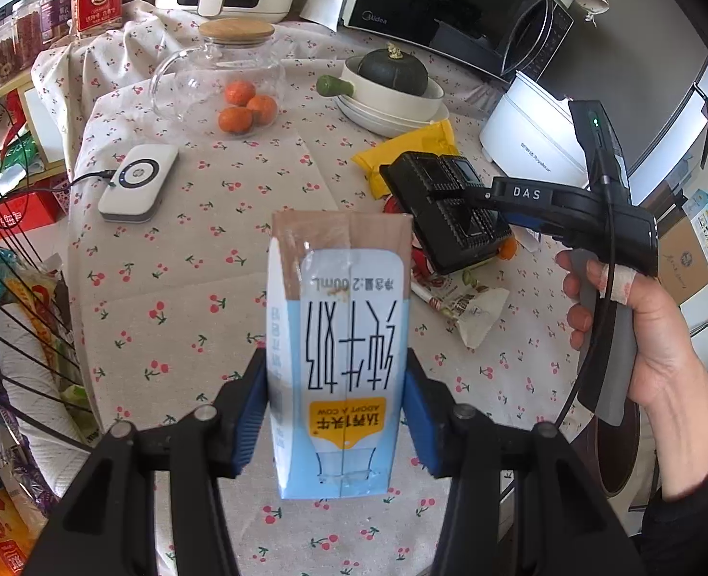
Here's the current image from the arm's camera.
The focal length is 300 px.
Question: i need the depth for the cherry-print tablecloth located at (177, 278)
[inches]
Answer: 7.6 in

Question: distance from camera to point (137, 132) in inches?
Answer: 9.2 in

Question: Need depth of point (264, 80) from the camera. [inches]
Answer: 11.2 in

Question: What depth does the camera see point (308, 478) at in inches?
Answer: 3.8 in

Question: How far is point (286, 117) away from the cherry-print tablecloth located at (177, 278) in inches?
Answer: 10.1 in

